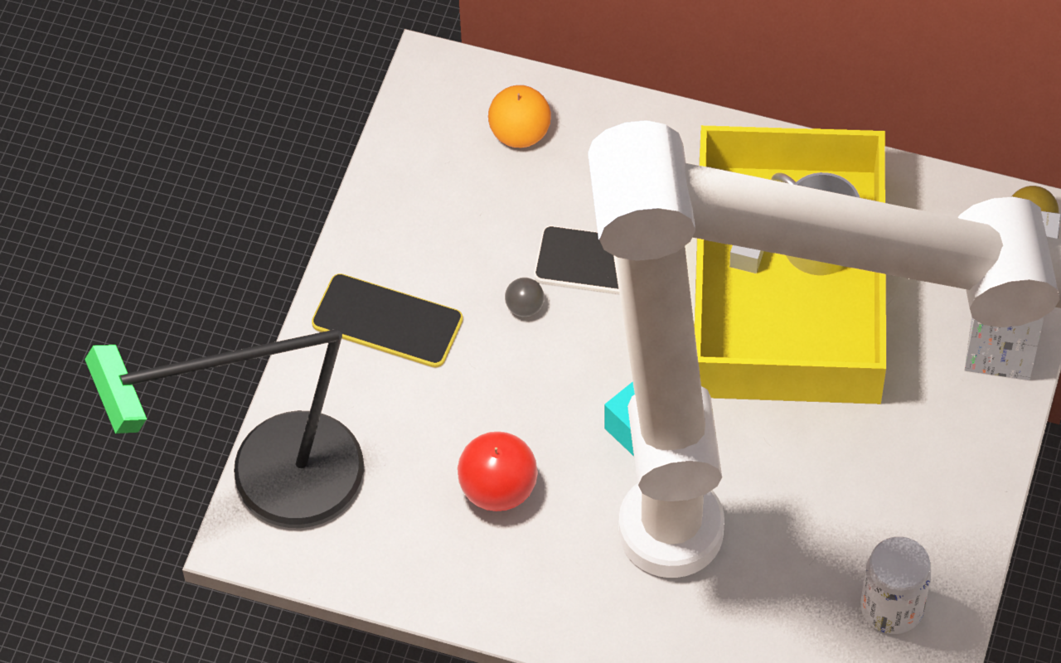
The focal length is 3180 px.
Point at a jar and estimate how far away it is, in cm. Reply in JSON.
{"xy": [896, 585], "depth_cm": 314.9}
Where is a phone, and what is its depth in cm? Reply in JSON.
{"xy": [388, 320], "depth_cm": 342.8}
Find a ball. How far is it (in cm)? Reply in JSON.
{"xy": [524, 297], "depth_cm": 340.3}
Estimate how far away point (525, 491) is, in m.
3.28
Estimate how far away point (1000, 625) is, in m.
4.18
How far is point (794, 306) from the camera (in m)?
3.43
